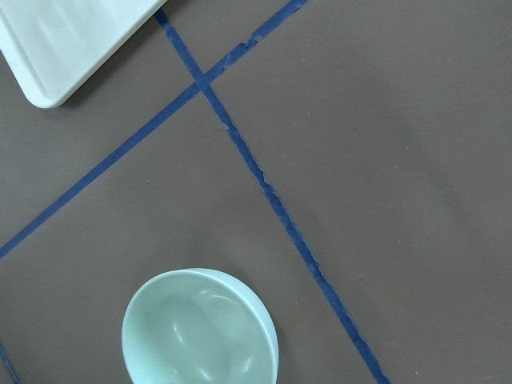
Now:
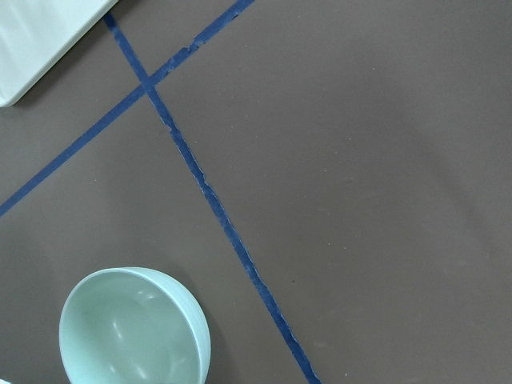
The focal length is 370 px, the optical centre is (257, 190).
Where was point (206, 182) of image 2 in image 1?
[265, 181]
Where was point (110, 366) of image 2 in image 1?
[170, 368]
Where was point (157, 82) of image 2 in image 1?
[212, 79]
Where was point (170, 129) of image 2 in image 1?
[226, 127]
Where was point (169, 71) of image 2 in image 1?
[225, 68]
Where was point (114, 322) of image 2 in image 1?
[175, 324]
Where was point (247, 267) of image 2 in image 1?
[311, 266]
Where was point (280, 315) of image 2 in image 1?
[347, 314]
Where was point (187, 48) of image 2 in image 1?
[245, 43]
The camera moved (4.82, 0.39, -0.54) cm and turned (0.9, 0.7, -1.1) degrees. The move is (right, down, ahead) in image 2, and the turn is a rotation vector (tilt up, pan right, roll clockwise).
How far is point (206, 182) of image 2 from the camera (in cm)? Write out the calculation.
In image 1: (265, 181)
Lens distortion: small
With the camera's turn undone = (265, 181) rotated by (-0.9, -0.7, 1.1) degrees = (261, 187)
Disparity in x = 261 - 206 = 55 px
Pixels from centre = 261 - 257 = 4 px
Depth = (focal length × move right - pixels from centre × move ahead) / disparity = (370 × 4.82 - 4 × (-0.54)) / 55 = (1783.4 - (-2.16)) / 55 = 1785.56 / 55 = 32.5 cm
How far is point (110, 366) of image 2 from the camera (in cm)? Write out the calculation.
In image 1: (170, 368)
Lens distortion: small
With the camera's turn undone = (170, 368) rotated by (-0.9, -0.7, 1.1) degrees = (161, 374)
Disparity in x = 161 - 110 = 51 px
Pixels from centre = 161 - 257 = -96 px
Depth = (focal length × move right - pixels from centre × move ahead) / disparity = (370 × 4.82 - (-96) × (-0.54)) / 51 = (1783.4 - 51.84) / 51 = 1731.56 / 51 = 34.0 cm
